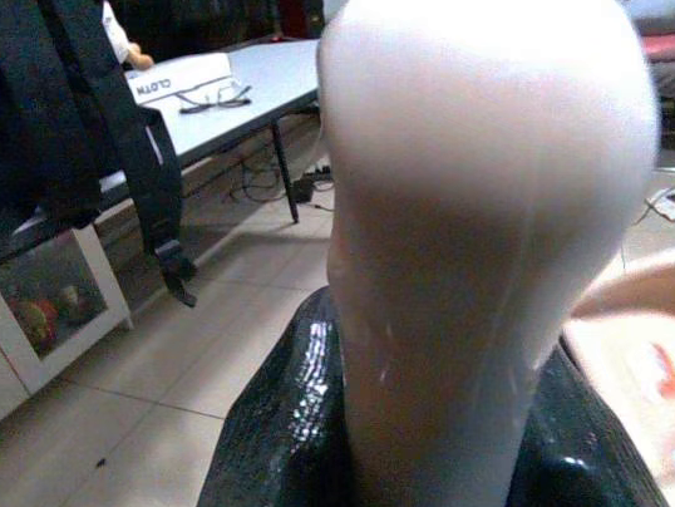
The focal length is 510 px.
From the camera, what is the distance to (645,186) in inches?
2.36

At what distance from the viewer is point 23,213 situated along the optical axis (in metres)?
0.499

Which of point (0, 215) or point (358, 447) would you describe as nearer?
point (358, 447)

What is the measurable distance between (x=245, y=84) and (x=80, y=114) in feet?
1.859

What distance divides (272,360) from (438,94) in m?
0.039

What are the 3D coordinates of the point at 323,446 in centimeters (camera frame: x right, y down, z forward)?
(-0.2, 2.2, 5.7)

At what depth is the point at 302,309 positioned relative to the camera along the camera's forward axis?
2.92 inches

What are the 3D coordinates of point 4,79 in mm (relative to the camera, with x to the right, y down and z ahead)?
(-271, -142, 427)

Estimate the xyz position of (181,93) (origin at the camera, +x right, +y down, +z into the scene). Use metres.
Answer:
(-0.303, -0.310, 1.002)

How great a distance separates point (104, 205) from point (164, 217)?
0.200 ft

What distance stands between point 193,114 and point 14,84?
428 millimetres

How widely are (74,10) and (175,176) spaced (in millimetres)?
174

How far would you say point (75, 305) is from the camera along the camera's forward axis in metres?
1.228

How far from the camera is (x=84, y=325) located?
1.238 metres

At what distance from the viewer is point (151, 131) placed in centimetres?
57.8

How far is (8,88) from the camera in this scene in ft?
1.410

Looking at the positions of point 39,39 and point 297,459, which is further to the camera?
point 39,39

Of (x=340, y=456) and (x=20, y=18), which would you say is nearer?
(x=340, y=456)

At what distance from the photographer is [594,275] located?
6.1 cm

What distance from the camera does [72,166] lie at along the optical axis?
18.83 inches

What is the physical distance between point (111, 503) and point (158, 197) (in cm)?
68.0
